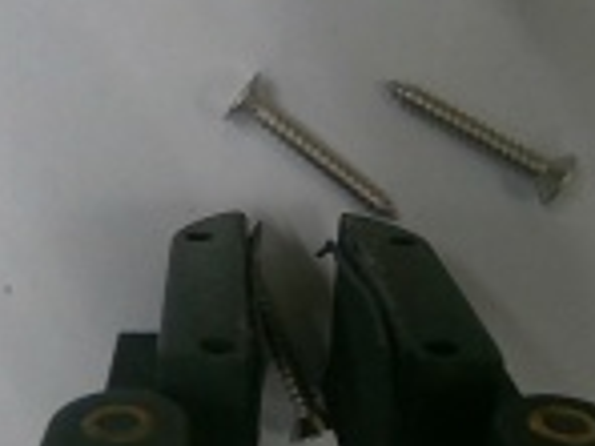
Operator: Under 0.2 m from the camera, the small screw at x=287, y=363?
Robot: Yes.
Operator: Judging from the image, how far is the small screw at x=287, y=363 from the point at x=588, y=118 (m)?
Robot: ~0.048 m.
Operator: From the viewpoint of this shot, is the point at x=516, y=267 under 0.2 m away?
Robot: Yes.
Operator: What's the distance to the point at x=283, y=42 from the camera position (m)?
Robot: ~0.109 m.
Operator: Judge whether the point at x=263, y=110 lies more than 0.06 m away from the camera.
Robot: Yes.
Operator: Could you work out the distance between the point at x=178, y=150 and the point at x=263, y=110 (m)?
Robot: ~0.012 m.
